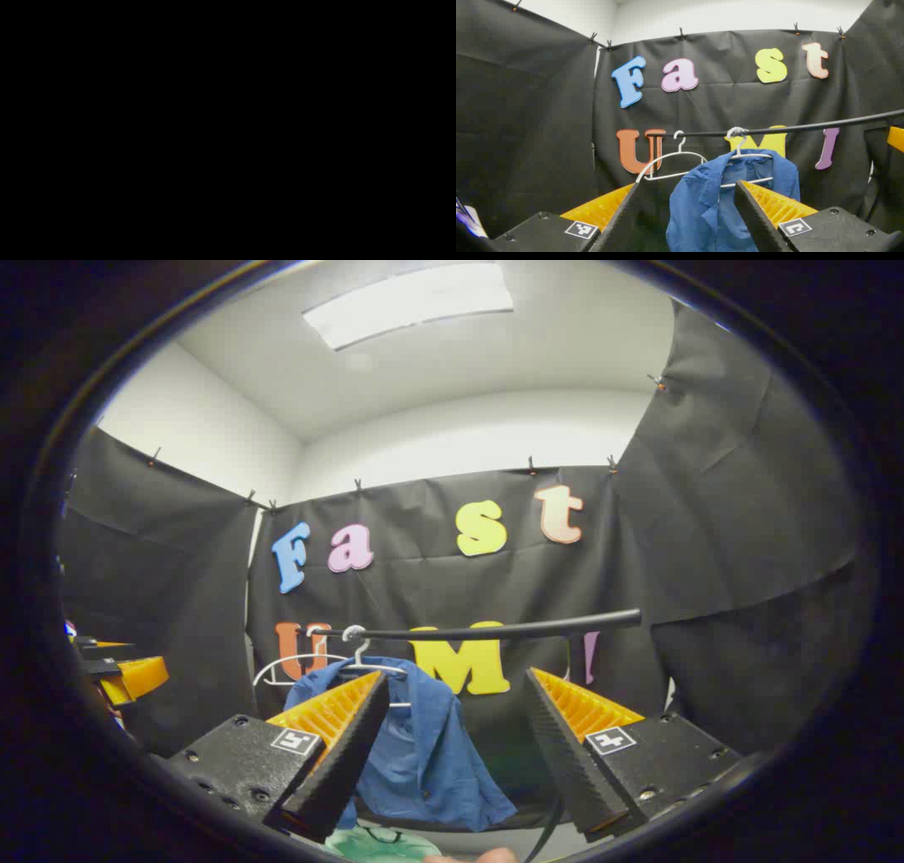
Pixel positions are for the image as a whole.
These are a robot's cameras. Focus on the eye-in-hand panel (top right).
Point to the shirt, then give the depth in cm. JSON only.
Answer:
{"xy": [718, 216], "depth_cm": 44.8}

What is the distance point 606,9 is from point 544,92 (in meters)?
2.02

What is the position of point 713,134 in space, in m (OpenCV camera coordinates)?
(0.101, 0.032, 0.560)

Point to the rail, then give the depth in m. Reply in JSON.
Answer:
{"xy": [793, 127], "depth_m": 0.376}

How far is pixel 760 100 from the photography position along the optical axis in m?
0.91

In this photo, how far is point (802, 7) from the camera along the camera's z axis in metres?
1.30

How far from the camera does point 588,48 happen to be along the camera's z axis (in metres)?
1.04

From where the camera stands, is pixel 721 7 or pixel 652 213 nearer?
pixel 652 213

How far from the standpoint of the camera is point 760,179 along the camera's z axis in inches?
19.00

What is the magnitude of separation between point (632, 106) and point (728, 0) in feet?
5.97

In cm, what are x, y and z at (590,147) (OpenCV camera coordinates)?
(-53.3, 15.7, 99.0)

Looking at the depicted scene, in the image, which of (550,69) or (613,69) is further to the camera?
(613,69)

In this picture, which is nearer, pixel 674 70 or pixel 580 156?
pixel 580 156

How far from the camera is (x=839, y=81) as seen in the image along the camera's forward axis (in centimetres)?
74.2

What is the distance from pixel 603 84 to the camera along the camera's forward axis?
109.4 cm

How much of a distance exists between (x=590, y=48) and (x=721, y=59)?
89.5 centimetres

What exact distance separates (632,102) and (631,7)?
2.04m

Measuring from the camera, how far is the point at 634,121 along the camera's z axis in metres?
1.04

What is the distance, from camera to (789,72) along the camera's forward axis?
34.89 inches
